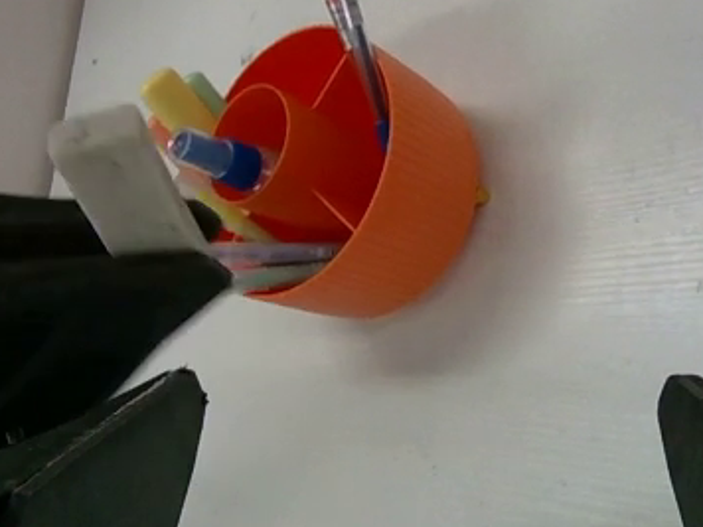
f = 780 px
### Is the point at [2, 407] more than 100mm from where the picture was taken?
Yes

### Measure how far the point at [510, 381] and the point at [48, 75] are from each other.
627mm

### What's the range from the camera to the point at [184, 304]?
207mm

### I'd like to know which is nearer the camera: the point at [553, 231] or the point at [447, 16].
The point at [553, 231]

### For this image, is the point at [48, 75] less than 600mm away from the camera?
No

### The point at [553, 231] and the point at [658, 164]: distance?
62mm

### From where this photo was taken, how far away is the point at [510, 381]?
395mm

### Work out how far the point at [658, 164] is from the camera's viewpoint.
364mm

